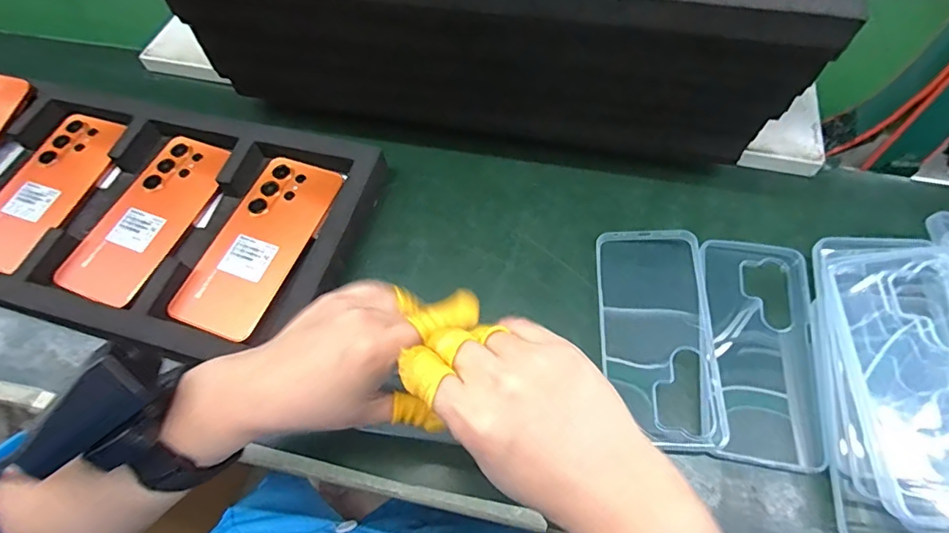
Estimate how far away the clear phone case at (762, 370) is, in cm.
38.1
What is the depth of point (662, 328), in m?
0.378
